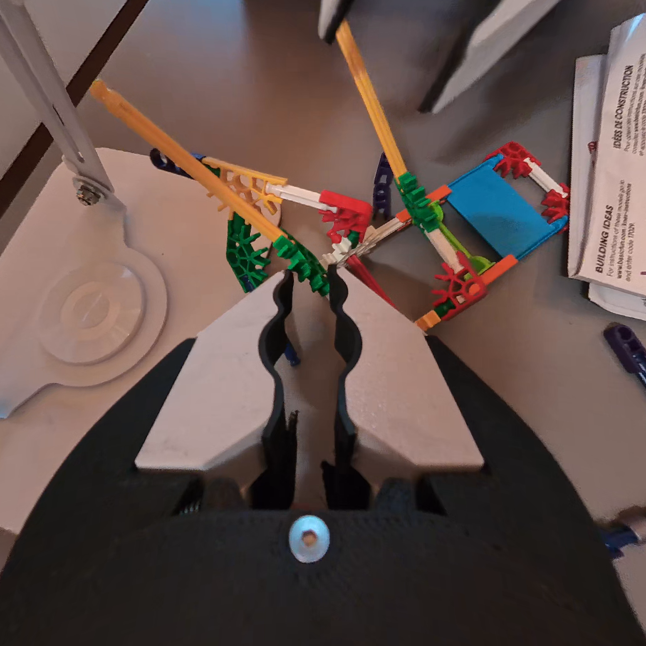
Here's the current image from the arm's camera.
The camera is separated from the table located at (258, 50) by 252 mm.
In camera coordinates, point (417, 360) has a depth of 88 mm.
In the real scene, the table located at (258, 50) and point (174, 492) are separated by 313 mm, point to point.
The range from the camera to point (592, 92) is 217 mm.
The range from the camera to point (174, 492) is 59 mm.
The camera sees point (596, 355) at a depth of 179 mm.
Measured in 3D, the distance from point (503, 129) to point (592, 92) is 61 mm.
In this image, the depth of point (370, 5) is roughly 259 mm.
